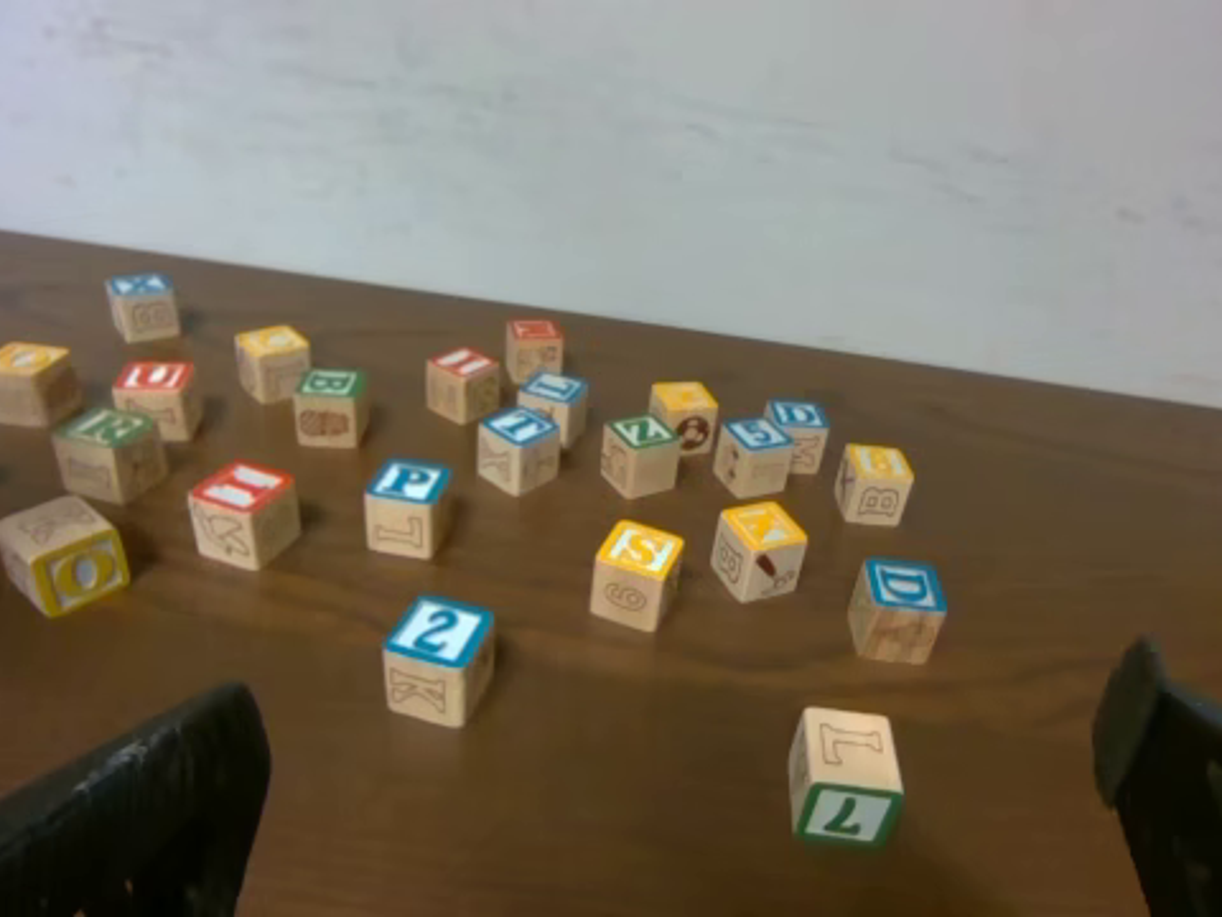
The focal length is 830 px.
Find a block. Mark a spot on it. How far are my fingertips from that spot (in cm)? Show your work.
Where the fingertips would meet: pixel (672, 758), depth ≈ 9.5 cm
Block: pixel (441, 640), depth ≈ 28.3 cm
Forward = object depth − fingertip depth = 28.3 − 9.5 = 18.8 cm
Right of the fingertips ≈ -8.0 cm
Down from the fingertips ≈ 2.9 cm
Straight-line distance = √(forward² + right² + down²) = √(18.8² + (-8.0)² + 2.9²) = 20.6 cm
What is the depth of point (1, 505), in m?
0.36
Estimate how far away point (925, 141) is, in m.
0.54
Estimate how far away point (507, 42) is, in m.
0.53
